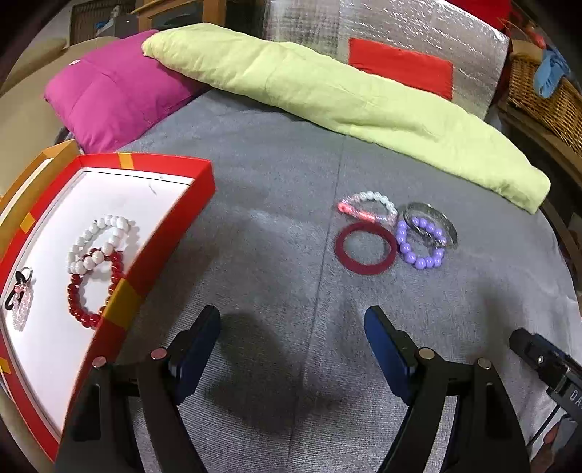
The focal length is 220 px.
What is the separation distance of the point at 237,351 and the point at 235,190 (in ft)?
0.459

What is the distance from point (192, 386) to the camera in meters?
0.068

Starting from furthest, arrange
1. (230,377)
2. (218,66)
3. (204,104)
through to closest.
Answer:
(204,104)
(218,66)
(230,377)

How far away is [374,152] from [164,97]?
1.202ft

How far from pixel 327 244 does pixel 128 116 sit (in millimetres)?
366

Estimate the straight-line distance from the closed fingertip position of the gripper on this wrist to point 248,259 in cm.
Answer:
4.5

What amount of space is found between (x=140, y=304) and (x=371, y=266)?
6.28 inches

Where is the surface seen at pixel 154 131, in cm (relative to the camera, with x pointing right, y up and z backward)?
(-22.1, 19.1, -27.5)

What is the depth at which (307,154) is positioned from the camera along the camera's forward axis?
0.808 feet

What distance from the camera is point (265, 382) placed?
0.102 m

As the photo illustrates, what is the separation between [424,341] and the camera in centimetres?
11.9

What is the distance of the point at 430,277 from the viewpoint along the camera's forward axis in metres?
0.152

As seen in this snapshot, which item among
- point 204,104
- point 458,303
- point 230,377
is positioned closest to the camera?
point 230,377

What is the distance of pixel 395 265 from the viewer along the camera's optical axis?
0.158 m

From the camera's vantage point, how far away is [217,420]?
86mm

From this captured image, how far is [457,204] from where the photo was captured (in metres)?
0.224

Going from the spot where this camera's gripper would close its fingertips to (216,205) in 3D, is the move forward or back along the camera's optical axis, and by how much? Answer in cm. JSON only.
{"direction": "forward", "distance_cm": 4.9}

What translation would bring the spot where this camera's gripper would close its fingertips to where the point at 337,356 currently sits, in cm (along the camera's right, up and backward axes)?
(2.7, -2.5, 1.7)

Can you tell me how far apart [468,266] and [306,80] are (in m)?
0.308

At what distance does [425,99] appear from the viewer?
27.3 centimetres

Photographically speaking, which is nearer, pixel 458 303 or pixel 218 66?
pixel 458 303

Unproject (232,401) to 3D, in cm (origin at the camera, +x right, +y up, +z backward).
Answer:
(-3.0, -7.9, -9.4)

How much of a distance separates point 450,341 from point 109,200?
323mm

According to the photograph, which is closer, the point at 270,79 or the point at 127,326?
the point at 127,326

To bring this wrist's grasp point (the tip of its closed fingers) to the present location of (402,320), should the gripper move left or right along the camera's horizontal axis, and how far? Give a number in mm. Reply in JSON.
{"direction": "right", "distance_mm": 74}

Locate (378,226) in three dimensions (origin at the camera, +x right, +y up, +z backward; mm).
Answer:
(74, 19, -176)

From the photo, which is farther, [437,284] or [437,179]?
[437,179]
